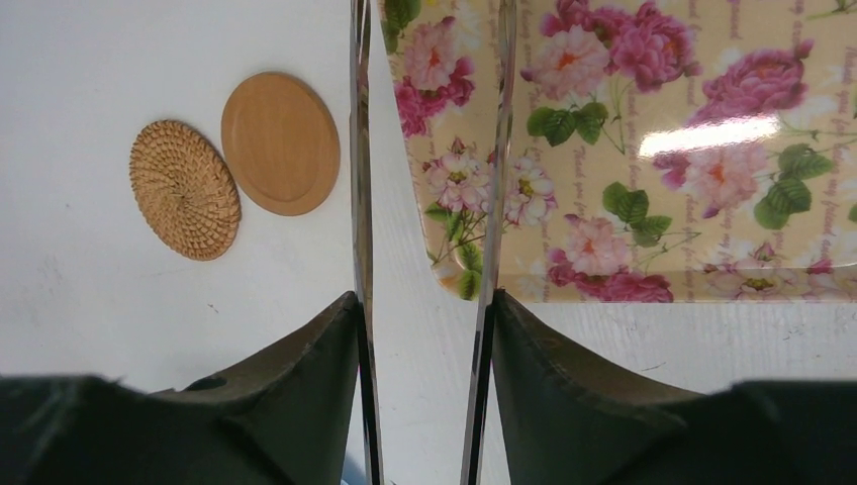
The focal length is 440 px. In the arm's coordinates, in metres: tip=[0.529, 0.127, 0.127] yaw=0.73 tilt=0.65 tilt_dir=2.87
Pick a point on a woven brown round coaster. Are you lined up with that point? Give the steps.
Woven brown round coaster: pixel (186, 194)
Where the gripper would land if it went straight down: (497, 221)
Gap right in the picture ≈ -0.238 m
Gap up in the picture ≈ -0.005 m (as if seen from straight overhead; perspective puts the point's pixel above the landing spot)
Picture right, in the arm's axes = (cos(yaw), sin(yaw)) = (cos(0.73), sin(0.73)) = (0.745, 0.667)
Picture up, in the arm's axes = (-sin(yaw), cos(yaw)) = (-0.667, 0.745)
Move = gap right · picture right + gap up · picture up = -0.238 · (0.745, 0.667) + (-0.005) · (-0.667, 0.745) = (-0.174, -0.162) m
New position = tip + move = (0.529, 0.127) + (-0.174, -0.162) = (0.355, -0.035) m
Distance to move = √((-0.174)² + (-0.162)²) = 0.238 m
Lined up (within 0.02 m)? 0.238 ≥ 0.02, so no
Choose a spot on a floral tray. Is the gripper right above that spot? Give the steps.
Floral tray: pixel (682, 192)
Where the gripper would land if it went straight down: (497, 221)
Gap right in the picture ≈ 0.086 m
Gap up in the picture ≈ 0.022 m
Picture right, in the arm's axes = (cos(yaw), sin(yaw)) = (cos(0.73), sin(0.73)) = (0.745, 0.667)
Picture up, in the arm's axes = (-sin(yaw), cos(yaw)) = (-0.667, 0.745)
Move = gap right · picture right + gap up · picture up = 0.086 · (0.745, 0.667) + 0.022 · (-0.667, 0.745) = (0.049, 0.074) m
New position = tip + move = (0.529, 0.127) + (0.049, 0.074) = (0.578, 0.201) m
Distance to move = √(0.049² + 0.074²) = 0.089 m
Lined up (within 0.02 m)? 0.089 ≥ 0.02, so no
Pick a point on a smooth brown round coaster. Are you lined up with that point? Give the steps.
Smooth brown round coaster: pixel (278, 128)
Where the gripper would land if it went straight down: (497, 221)
Gap right in the picture ≈ -0.142 m
Gap up in the picture ≈ 0.045 m
Picture right, in the arm's axes = (cos(yaw), sin(yaw)) = (cos(0.73), sin(0.73)) = (0.745, 0.667)
Picture up, in the arm's axes = (-sin(yaw), cos(yaw)) = (-0.667, 0.745)
Move = gap right · picture right + gap up · picture up = -0.142 · (0.745, 0.667) + 0.045 · (-0.667, 0.745) = (-0.136, -0.061) m
New position = tip + move = (0.529, 0.127) + (-0.136, -0.061) = (0.393, 0.066) m
Distance to move = √((-0.136)² + (-0.061)²) = 0.149 m
Lined up (within 0.02 m)? 0.149 ≥ 0.02, so no
